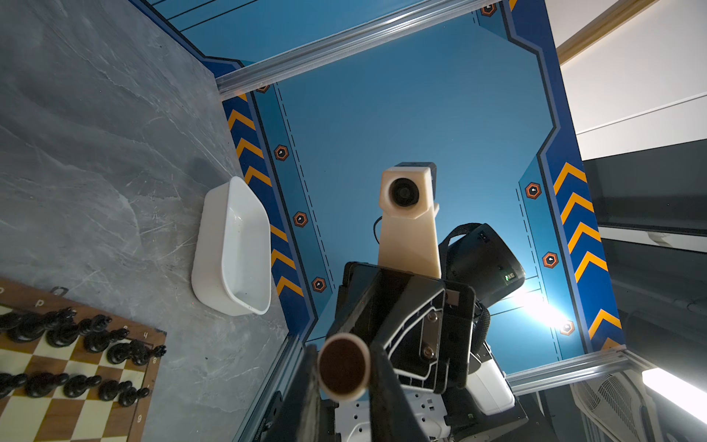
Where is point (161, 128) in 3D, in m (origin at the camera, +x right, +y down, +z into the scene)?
(-0.311, -0.140, 0.421)

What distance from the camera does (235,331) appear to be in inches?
18.60

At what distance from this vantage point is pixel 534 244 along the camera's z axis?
0.722m

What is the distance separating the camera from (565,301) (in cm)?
72.9

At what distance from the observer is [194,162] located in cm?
48.9

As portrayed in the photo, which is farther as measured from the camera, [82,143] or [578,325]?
[578,325]

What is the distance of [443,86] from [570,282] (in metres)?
0.649

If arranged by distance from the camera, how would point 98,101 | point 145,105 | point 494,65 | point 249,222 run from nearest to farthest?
point 98,101, point 145,105, point 249,222, point 494,65

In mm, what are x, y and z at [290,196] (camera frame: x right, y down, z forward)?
(-166, -59, 756)

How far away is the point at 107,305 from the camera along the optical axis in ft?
0.875

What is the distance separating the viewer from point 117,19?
0.389 metres

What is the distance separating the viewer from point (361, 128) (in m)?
0.732

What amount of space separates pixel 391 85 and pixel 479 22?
0.286 m

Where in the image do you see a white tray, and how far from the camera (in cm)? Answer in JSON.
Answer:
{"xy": [236, 249], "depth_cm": 54.7}

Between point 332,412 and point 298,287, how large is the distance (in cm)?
37.4

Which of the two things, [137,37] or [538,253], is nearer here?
[137,37]

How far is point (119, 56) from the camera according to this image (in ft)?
1.225

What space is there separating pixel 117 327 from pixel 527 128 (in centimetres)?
93.9
